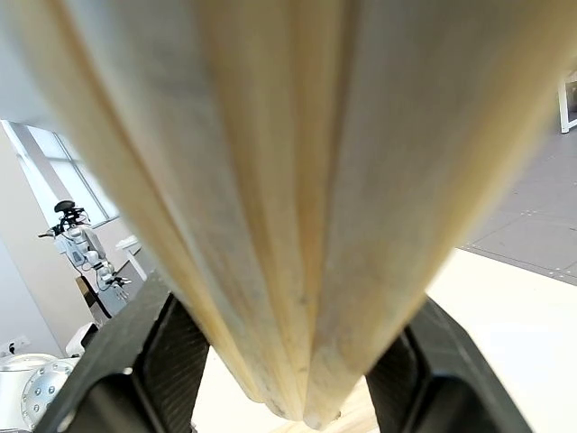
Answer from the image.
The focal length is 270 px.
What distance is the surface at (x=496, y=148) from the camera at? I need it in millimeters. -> 47
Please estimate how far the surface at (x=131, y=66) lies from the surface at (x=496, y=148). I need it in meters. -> 0.065
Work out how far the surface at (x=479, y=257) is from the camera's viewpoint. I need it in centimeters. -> 43.5
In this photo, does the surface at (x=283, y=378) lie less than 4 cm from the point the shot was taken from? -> No
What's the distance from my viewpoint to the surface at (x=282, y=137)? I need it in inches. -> 1.9
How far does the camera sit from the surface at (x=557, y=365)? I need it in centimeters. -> 25.3
